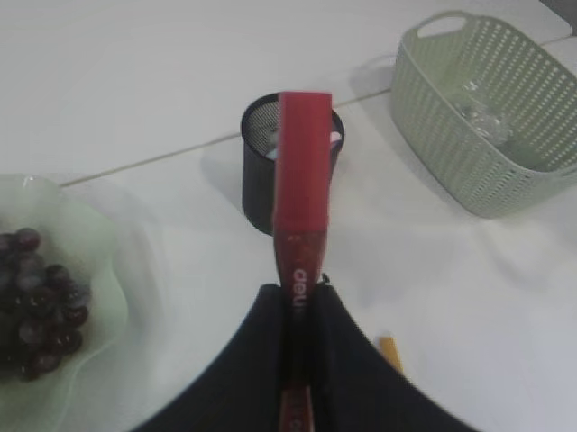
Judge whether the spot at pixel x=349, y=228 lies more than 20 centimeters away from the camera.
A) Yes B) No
A)

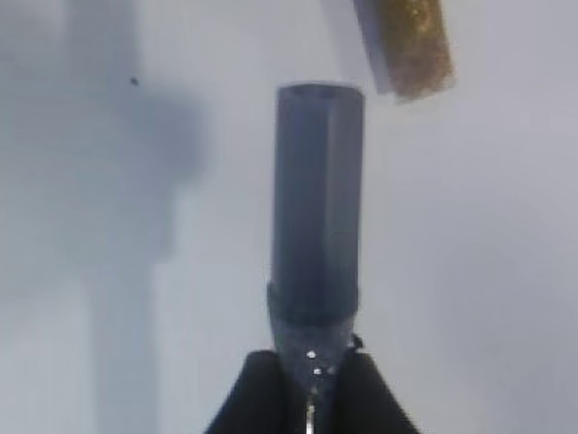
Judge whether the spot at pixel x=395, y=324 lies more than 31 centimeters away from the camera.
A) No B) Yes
A)

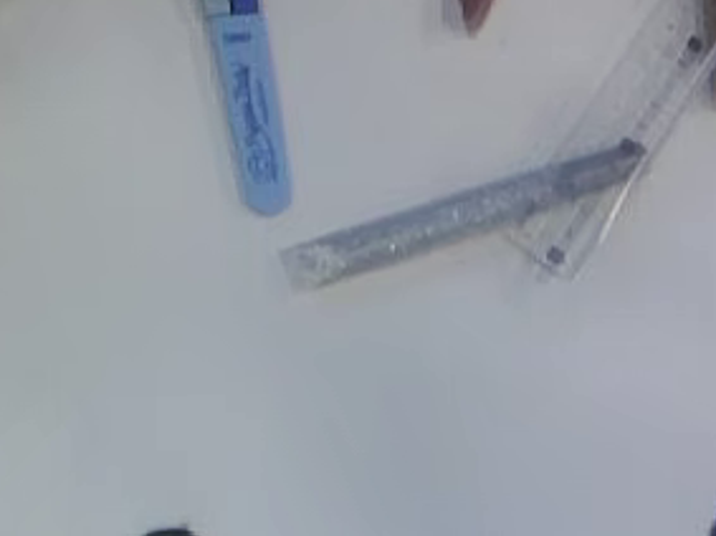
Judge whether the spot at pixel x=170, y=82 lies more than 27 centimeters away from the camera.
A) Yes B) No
A)

